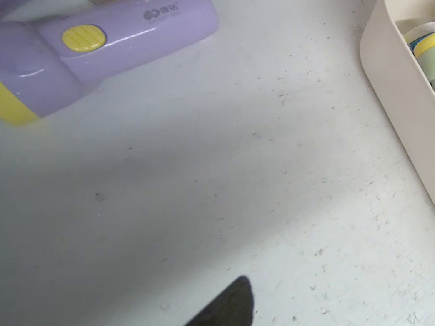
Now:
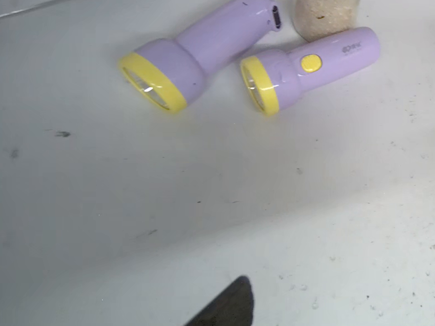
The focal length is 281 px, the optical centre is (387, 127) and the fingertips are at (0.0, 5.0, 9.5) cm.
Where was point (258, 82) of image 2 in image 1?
out of view
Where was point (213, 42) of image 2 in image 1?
out of view
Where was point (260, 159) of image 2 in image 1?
[19, 193]
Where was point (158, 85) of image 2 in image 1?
out of view
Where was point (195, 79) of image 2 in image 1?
out of view
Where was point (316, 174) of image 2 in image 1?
[129, 196]
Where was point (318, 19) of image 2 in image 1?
out of view
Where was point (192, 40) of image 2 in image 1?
out of view
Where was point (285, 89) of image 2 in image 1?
[40, 81]
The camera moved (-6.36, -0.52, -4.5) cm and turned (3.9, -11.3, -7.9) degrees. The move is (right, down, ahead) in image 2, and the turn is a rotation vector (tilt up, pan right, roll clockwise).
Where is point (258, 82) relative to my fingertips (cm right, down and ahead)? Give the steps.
Same point in image 1: out of view, so can't triangulate
Depth ≈ 20.7 cm
Right of the camera ≈ -9.5 cm
Down from the camera ≈ -3.1 cm
Offset = (right, down, depth) − fingertips = (-9.5, -3.1, 20.7) − (0.0, 5.0, 9.5) = (-9.5, -8.1, 11.2) cm
Between the fingers? no
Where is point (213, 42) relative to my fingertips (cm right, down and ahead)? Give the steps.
Same point in image 1: out of view, so can't triangulate
Depth ≈ 21.3 cm
Right of the camera ≈ -13.2 cm
Down from the camera ≈ -6.1 cm
Offset = (right, down, depth) − fingertips = (-13.2, -6.1, 21.3) − (0.0, 5.0, 9.5) = (-13.2, -11.1, 11.8) cm
Between the fingers? no
